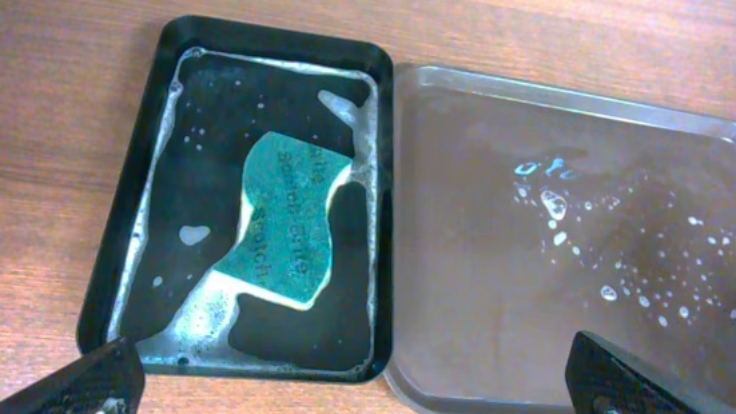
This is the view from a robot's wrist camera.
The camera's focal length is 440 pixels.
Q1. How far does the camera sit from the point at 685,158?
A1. The point at 685,158 lies at roughly 0.447 metres from the camera.

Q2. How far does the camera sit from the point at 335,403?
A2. The point at 335,403 lies at roughly 0.287 metres from the camera.

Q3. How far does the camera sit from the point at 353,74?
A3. The point at 353,74 lies at roughly 0.386 metres from the camera.

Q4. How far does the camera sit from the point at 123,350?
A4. The point at 123,350 lies at roughly 0.088 metres from the camera.

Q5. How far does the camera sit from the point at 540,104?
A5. The point at 540,104 lies at roughly 0.436 metres from the camera.

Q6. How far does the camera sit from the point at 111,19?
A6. The point at 111,19 lies at roughly 0.374 metres from the camera.

